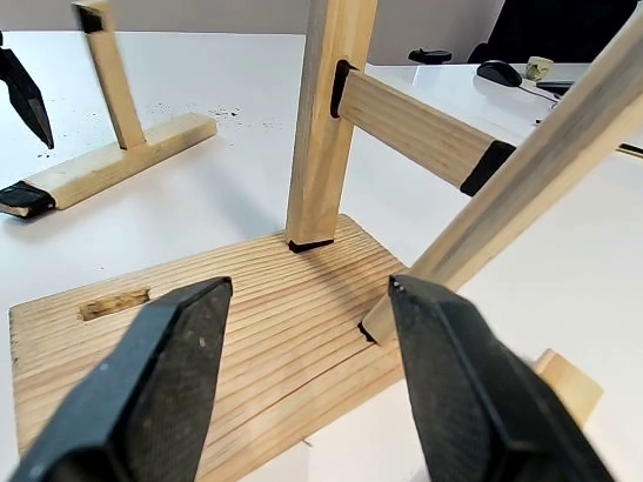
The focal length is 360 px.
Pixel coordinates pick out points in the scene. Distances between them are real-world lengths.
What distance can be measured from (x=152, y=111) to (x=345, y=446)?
0.442 metres

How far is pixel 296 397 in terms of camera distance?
0.171 metres

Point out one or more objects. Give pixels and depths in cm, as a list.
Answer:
- short stub [104,61]: 28.5 cm

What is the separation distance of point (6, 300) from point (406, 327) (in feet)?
0.811

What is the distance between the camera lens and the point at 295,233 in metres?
0.252

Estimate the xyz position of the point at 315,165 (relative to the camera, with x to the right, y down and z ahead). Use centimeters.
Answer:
(-0.4, -4.7, 22.8)

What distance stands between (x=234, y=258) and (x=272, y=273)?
28mm

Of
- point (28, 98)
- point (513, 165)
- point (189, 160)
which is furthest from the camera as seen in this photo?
point (189, 160)

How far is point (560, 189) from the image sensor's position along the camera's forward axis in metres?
0.127

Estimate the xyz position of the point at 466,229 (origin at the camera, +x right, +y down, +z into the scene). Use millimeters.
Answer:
(61, -5, 151)

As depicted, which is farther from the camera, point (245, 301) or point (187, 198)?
point (187, 198)

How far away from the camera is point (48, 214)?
0.926 feet

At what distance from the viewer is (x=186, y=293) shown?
0.276 ft

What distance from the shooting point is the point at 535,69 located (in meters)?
0.850

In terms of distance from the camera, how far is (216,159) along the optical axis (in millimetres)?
381

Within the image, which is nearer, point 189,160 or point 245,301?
point 245,301

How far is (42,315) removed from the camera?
18.5cm

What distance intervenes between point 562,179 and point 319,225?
0.154 meters
